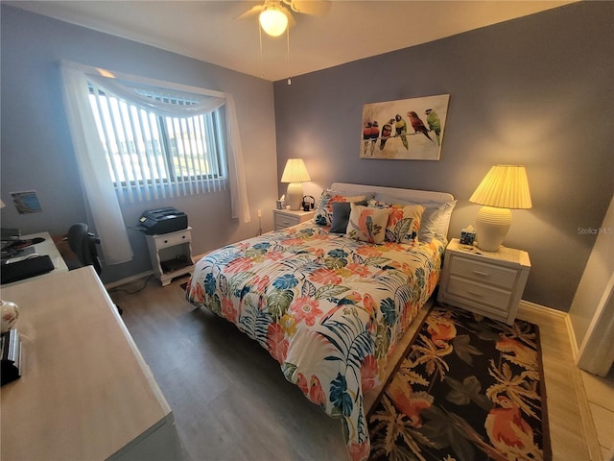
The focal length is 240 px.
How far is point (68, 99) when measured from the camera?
6.57 feet

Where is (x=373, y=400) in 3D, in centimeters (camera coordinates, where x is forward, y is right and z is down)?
(141, 39, 100)

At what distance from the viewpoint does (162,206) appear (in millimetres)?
2799

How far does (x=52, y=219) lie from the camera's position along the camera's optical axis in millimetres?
2141

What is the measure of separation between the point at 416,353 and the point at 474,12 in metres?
2.60

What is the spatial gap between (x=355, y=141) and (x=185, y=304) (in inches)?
103

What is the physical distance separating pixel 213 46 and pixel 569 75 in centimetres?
306

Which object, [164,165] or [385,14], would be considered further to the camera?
[164,165]

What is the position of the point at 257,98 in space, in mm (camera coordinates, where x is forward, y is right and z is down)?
(3408, -701, -1872)

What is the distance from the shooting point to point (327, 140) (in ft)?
10.5

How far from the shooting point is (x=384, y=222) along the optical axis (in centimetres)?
219

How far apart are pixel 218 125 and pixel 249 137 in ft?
1.52

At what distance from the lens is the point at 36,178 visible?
204 centimetres

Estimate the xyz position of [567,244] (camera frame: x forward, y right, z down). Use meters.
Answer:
(1.99, 2.16, 0.12)

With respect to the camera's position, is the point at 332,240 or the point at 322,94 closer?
the point at 332,240

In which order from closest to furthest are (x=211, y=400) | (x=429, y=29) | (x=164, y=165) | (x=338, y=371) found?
(x=338, y=371) → (x=211, y=400) → (x=429, y=29) → (x=164, y=165)

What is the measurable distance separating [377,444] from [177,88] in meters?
3.45

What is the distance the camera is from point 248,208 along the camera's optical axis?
357cm

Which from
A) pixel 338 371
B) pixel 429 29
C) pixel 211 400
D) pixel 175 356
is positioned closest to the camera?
pixel 338 371

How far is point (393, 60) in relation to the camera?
8.20 feet

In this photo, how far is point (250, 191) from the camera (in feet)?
11.9

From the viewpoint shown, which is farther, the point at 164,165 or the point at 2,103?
the point at 164,165

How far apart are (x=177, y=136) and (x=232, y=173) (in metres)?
0.75
